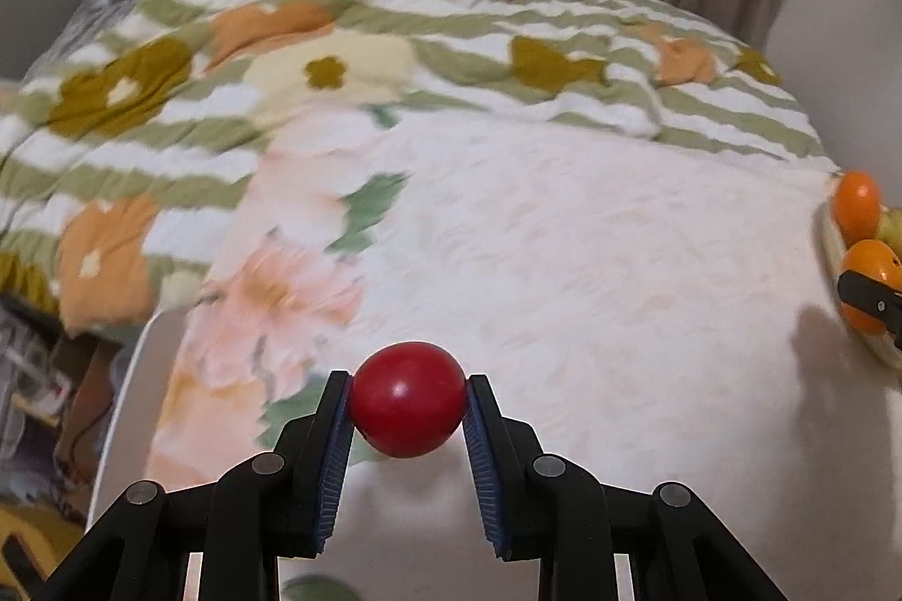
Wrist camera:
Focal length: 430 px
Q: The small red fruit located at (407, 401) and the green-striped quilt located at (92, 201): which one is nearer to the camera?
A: The small red fruit
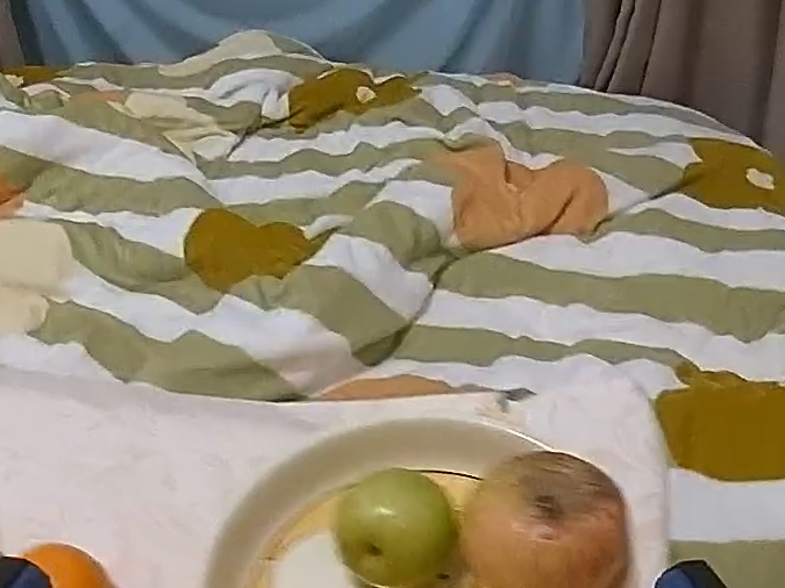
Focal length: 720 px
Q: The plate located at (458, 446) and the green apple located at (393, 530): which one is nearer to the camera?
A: The green apple
